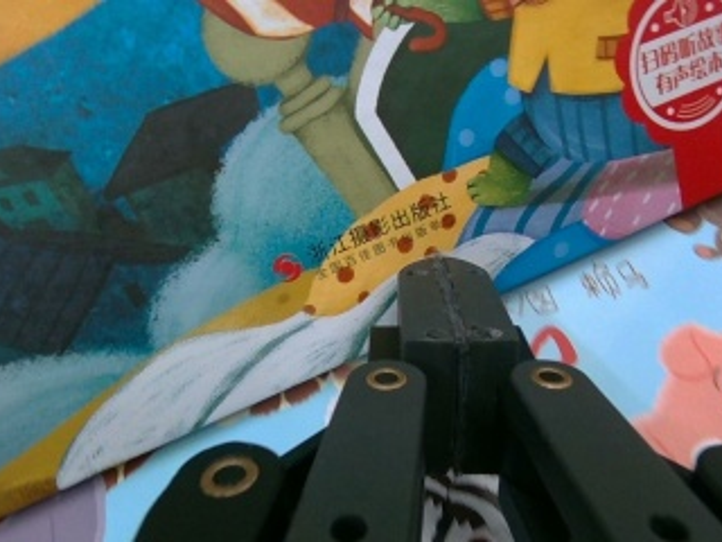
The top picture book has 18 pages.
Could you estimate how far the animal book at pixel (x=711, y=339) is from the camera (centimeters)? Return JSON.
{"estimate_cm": 10.1}
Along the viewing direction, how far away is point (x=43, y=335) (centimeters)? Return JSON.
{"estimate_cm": 9.8}
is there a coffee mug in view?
no
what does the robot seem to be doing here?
reaching toward picture books
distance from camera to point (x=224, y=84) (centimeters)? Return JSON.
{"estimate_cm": 9.3}
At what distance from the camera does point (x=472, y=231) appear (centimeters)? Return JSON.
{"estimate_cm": 10.8}
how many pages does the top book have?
18 pages
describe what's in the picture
A closed black gripper is over colorful illustrated children's books with Chinese text, the top one showing dark houses and a figure in yellow and blue.
